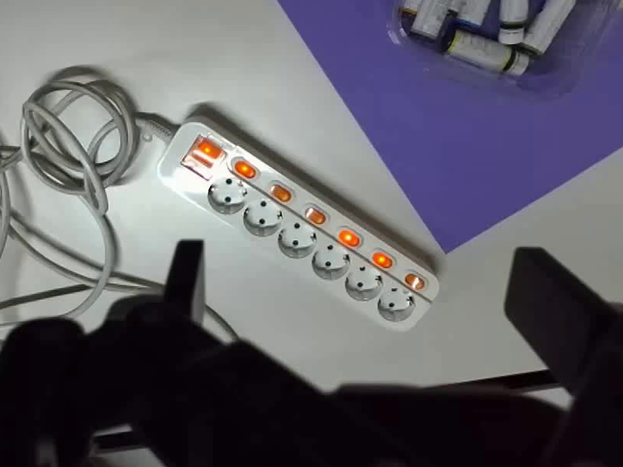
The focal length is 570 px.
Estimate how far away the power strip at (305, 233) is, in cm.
58.9
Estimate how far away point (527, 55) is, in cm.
52.4
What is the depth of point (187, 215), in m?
0.605
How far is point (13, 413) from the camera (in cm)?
8.7
